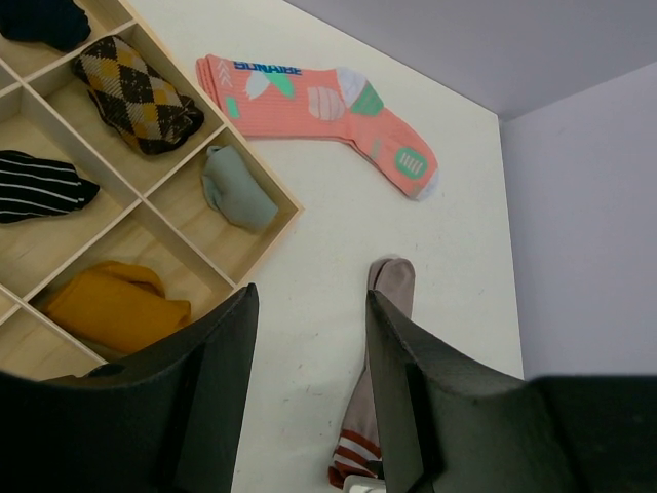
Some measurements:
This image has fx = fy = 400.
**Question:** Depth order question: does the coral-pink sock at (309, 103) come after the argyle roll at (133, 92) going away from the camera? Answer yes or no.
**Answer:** Yes.

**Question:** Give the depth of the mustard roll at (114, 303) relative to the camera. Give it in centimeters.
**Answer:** 29.5 centimeters.

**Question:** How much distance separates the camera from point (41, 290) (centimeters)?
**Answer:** 28.4 centimeters.

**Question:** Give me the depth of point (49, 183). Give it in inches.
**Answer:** 11.6 inches.

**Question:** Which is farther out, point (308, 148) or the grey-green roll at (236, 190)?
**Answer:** Point (308, 148).

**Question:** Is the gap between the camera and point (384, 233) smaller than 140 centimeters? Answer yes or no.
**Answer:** Yes.

